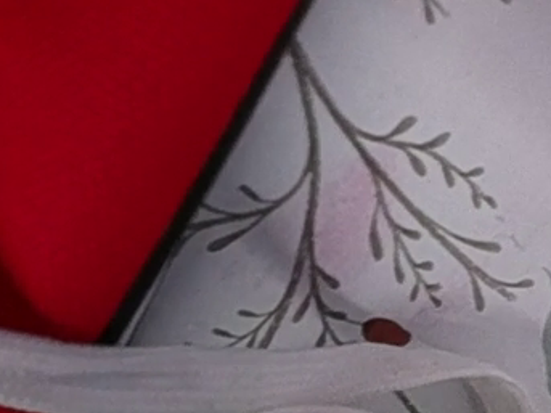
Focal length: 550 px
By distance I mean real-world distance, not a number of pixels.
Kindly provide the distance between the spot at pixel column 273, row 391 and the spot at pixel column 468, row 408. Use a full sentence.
Between the spot at pixel column 273, row 391 and the spot at pixel column 468, row 408, the distance is 0.036m.
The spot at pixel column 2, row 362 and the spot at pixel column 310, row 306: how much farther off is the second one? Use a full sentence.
Relative to the spot at pixel column 2, row 362, the spot at pixel column 310, row 306 is further back by 0.040m.
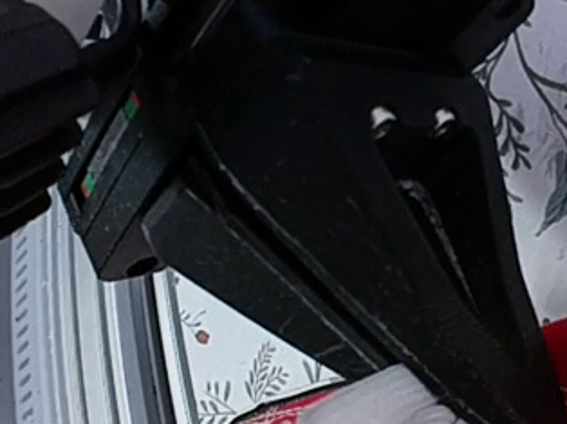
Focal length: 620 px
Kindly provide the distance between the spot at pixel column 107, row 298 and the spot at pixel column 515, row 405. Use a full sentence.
Between the spot at pixel column 107, row 298 and the spot at pixel column 515, row 405, the distance is 0.261m.
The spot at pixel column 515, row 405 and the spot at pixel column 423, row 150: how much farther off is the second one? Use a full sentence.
Relative to the spot at pixel column 515, row 405, the spot at pixel column 423, row 150 is further back by 0.024m.
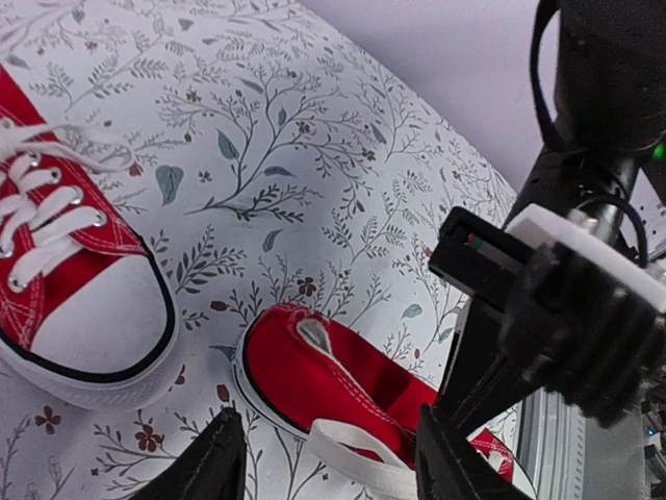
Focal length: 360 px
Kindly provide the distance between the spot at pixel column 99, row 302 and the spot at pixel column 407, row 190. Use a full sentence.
Between the spot at pixel column 99, row 302 and the spot at pixel column 407, row 190, the distance is 0.308m.
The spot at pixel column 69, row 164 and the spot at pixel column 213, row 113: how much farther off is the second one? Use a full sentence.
Relative to the spot at pixel column 69, row 164, the spot at pixel column 213, row 113 is further back by 0.133m.
